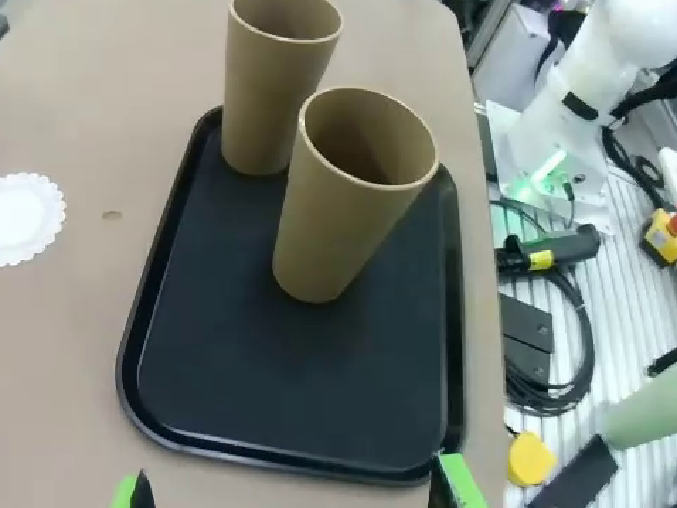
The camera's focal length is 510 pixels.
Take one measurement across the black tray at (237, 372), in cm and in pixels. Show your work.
Actual size ≈ 25.9 cm
Edge pixels: (147, 265), (460, 349)
Apparent size = √((460 − 147)² + (349 − 265)²) = 324 px
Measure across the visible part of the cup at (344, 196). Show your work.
Actual size ≈ 7.4 cm
Edge pixels: (287, 186), (407, 208)
Apparent size = √((407 − 287)² + (208 − 186)²) = 122 px
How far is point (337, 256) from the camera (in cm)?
33.4
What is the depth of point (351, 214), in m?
0.289
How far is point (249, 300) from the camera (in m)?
0.397
